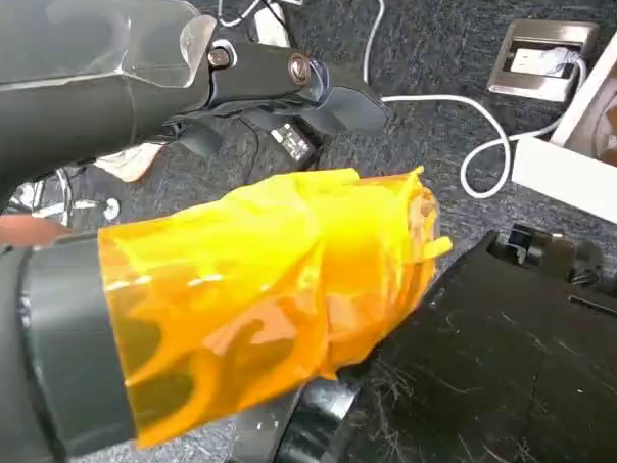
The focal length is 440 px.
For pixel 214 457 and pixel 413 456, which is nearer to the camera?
pixel 413 456

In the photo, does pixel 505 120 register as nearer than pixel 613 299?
No

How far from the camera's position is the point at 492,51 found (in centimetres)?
70.7

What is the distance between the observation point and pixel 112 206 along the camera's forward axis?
0.987m

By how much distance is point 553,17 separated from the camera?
2.229 ft

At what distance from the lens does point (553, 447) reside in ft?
0.431

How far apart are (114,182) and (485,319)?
3.273ft

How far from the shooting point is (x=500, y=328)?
177 millimetres

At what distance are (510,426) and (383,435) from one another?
0.039m

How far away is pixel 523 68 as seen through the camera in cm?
67.8

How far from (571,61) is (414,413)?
67.9cm

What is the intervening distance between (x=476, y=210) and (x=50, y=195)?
3.278 ft

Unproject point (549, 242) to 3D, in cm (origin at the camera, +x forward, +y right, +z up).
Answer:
(26.7, 14.1, -0.7)

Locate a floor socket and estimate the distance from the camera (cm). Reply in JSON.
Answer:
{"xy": [540, 56], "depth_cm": 67.1}

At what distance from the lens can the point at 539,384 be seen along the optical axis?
15.2 centimetres

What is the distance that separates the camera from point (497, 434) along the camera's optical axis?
0.438 ft

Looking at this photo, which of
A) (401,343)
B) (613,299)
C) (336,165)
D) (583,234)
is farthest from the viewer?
(336,165)

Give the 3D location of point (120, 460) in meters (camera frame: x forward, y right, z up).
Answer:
(0.862, -0.388, -0.471)
